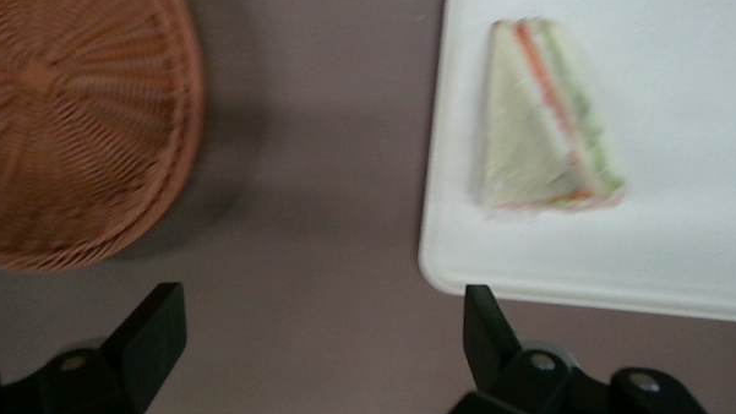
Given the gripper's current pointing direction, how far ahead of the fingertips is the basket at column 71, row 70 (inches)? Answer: 9 in
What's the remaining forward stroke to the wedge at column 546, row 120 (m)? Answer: 0.18 m
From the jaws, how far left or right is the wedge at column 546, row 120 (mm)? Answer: Right: 141 mm
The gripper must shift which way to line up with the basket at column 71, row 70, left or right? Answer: Left
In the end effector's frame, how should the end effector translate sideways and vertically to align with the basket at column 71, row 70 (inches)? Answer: Left: 9 in, up: 3 in
